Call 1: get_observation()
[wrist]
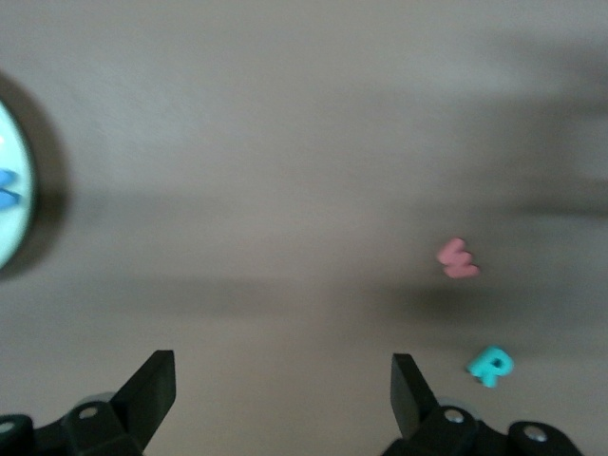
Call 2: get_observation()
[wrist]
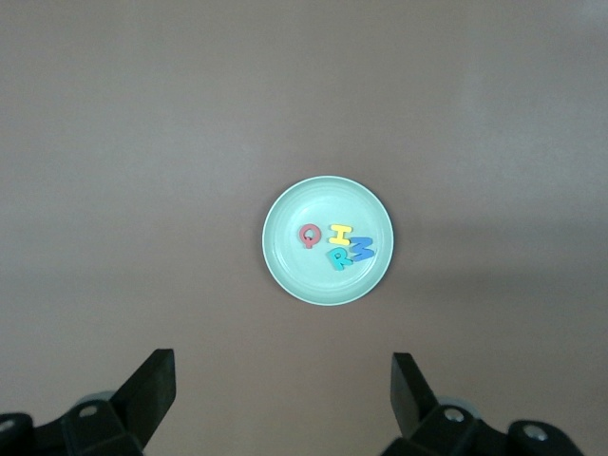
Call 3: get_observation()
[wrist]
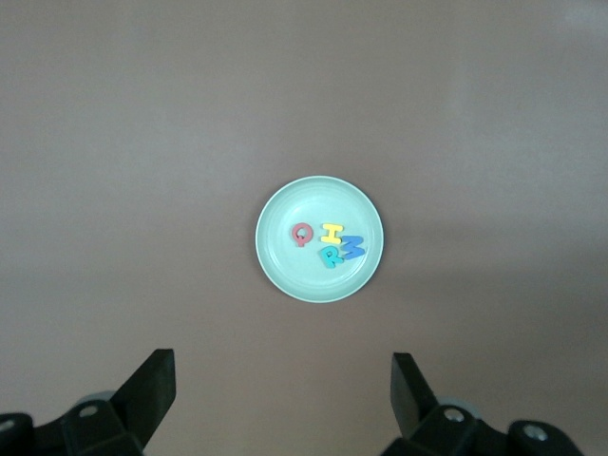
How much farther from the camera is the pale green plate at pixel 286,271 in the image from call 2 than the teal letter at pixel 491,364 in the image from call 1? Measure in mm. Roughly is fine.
252
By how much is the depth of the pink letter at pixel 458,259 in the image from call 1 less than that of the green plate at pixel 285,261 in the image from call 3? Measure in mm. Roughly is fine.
280
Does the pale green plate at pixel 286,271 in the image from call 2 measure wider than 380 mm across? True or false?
false
